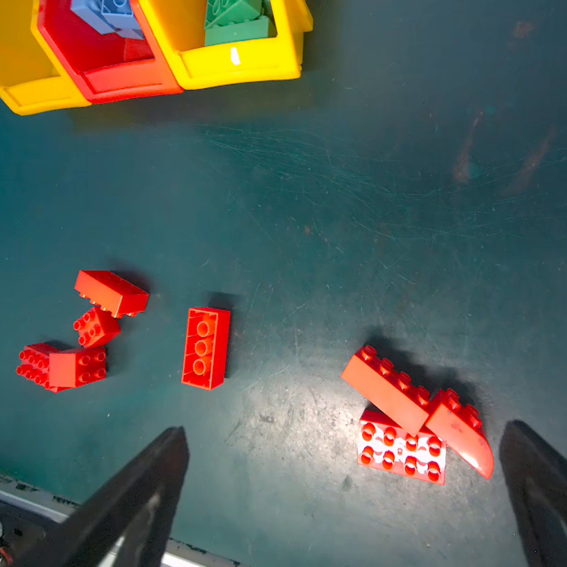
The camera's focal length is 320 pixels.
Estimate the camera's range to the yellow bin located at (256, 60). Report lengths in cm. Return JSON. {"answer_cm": 26.8}
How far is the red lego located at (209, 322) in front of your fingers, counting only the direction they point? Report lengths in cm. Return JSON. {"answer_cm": 17.4}
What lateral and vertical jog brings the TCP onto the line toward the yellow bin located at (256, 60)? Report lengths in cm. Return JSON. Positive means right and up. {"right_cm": -5.8, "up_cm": 11.0}
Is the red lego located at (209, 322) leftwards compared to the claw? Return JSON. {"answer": true}
